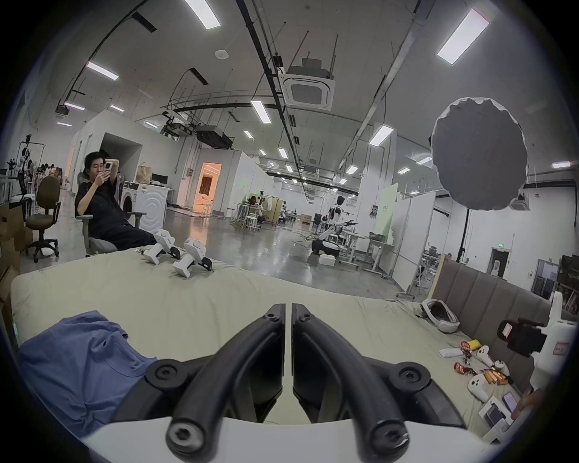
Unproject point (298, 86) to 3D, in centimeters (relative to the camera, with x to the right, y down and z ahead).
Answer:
(16.6, -277.6, 248.7)

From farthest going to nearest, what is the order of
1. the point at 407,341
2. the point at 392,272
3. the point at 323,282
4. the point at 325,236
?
1. the point at 325,236
2. the point at 392,272
3. the point at 323,282
4. the point at 407,341

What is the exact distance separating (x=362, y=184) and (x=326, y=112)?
307.3cm

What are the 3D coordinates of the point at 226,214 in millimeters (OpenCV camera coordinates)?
(-2581, -734, 6722)

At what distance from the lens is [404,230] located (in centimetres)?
305.7

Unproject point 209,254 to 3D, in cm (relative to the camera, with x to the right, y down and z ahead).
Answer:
(-127.1, 35.0, 252.3)

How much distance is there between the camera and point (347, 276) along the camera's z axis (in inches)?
117.27

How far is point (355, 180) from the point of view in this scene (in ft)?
23.411

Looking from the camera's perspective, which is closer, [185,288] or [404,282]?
[185,288]

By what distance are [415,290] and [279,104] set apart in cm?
549.7

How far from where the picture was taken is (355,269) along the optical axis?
355.7 cm

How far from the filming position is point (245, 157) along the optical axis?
685.7 centimetres

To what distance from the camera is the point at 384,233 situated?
139.88 inches

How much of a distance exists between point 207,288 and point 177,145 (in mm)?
8035

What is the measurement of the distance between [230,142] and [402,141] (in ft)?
23.641

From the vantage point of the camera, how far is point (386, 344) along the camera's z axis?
497 mm

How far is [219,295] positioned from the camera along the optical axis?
2.107 ft

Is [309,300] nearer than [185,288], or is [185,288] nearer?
[185,288]

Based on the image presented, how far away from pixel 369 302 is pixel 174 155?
27.282 feet

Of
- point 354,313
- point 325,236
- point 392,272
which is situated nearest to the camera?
point 354,313

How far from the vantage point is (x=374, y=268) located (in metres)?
3.590

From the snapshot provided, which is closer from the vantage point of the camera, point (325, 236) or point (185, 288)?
point (185, 288)

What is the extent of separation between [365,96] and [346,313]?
5.853 m
